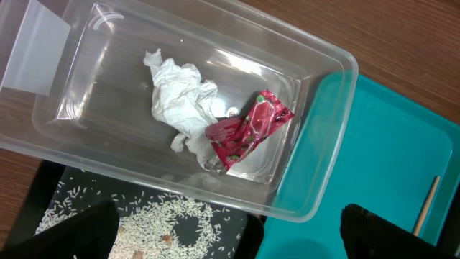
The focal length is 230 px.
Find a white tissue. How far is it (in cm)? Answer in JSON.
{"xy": [182, 96], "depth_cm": 26.2}
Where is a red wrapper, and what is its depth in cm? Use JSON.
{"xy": [237, 134], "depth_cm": 28.8}
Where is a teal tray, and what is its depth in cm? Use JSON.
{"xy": [399, 150], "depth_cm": 38.5}
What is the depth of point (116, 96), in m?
0.292
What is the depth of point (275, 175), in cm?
34.0
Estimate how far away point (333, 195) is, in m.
0.362
